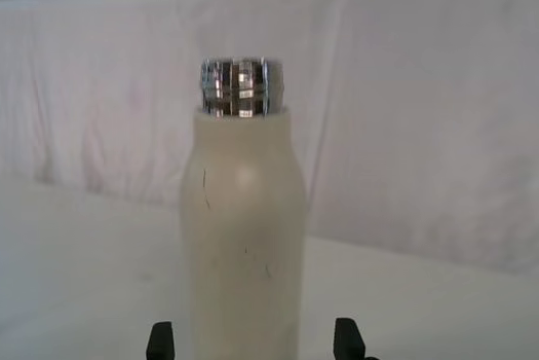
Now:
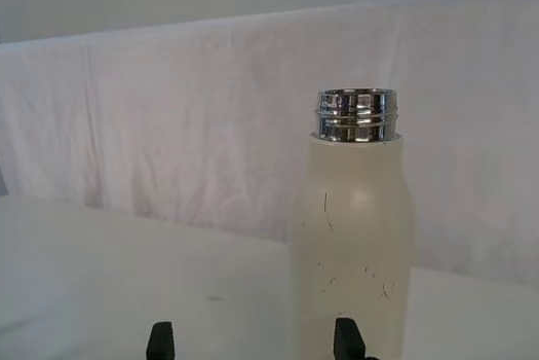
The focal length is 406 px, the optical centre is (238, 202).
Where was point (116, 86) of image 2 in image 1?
[61, 54]
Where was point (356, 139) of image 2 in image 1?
[240, 113]
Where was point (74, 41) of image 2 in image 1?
[15, 4]
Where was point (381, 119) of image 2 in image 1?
[264, 92]
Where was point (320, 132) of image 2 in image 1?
[204, 105]
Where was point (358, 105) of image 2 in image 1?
[240, 76]
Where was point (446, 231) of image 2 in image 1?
[388, 209]
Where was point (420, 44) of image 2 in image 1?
[365, 16]
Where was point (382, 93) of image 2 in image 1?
[266, 62]
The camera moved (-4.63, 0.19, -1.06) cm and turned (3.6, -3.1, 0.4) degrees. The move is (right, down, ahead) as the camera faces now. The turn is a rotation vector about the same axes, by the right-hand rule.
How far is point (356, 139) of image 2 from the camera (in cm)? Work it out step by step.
In image 1: (240, 113)
Lens distortion: small
With the camera's turn undone = (240, 113) rotated by (-3.6, 3.1, -0.4) degrees = (261, 139)
Parallax in x = 261 - 356 = -95 px
Pixels from centre = 261 - 238 = 23 px
Depth = (focal length * move right - pixels from centre * move ahead) / parallax = (406 * (-4.63) - 23 * (-1.06)) / (-95) = (-1879.78 - (-24.38)) / (-95) = -1855.4 / (-95) = 19.5 cm
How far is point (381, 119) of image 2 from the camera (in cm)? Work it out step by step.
In image 1: (264, 92)
Lens distortion: small
With the camera's turn undone = (264, 92) rotated by (-3.6, 3.1, -0.4) degrees = (285, 118)
Parallax in x = 285 - 381 = -96 px
Pixels from centre = 285 - 238 = 47 px
Depth = (focal length * move right - pixels from centre * move ahead) / parallax = (406 * (-4.63) - 47 * (-1.06)) / (-96) = (-1879.78 - (-49.82)) / (-96) = -1829.96 / (-96) = 19.1 cm
